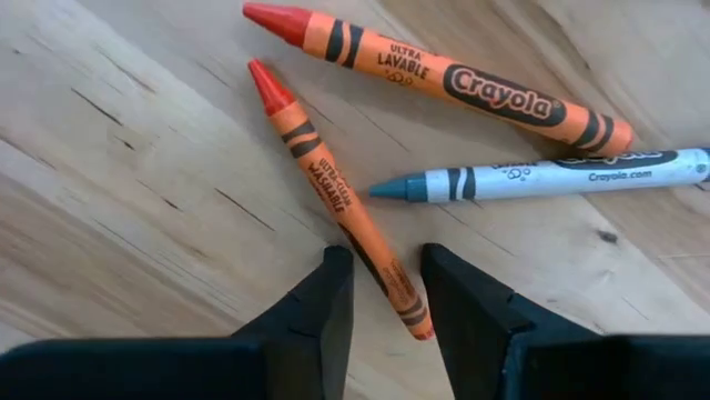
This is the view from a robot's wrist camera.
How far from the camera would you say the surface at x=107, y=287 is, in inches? 4 inches
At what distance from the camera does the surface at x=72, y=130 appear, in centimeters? 8 centimeters
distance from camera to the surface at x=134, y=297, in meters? 0.10 meters
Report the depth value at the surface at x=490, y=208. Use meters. 0.09 meters
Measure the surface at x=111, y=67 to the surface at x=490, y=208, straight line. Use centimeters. 9 centimeters
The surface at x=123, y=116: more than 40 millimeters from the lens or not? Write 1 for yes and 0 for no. 1
